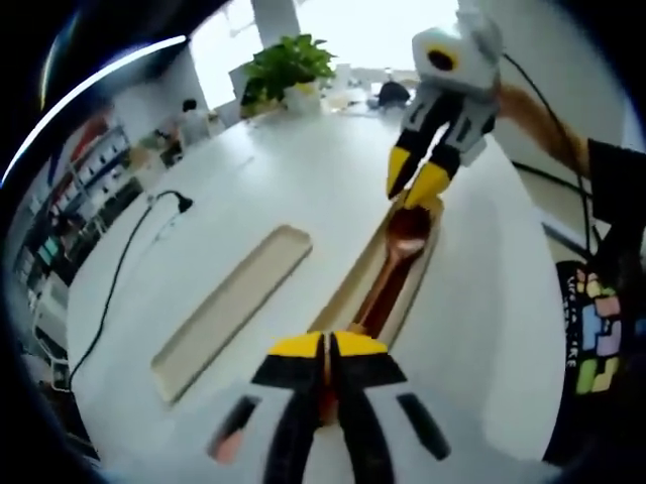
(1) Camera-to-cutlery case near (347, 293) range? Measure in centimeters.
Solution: Its depth is about 16.6 cm.
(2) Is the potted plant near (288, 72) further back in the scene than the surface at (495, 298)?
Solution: Yes.
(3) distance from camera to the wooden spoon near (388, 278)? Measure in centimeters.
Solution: Close to 16.5 cm.
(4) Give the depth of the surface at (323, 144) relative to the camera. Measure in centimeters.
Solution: Maybe 43.1 cm.
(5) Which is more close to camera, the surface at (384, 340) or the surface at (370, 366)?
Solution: The surface at (370, 366) is in front.
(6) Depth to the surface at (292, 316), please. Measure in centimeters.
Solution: Depth: 16.7 cm.
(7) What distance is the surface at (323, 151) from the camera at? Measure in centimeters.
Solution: 39.8 cm from the camera.
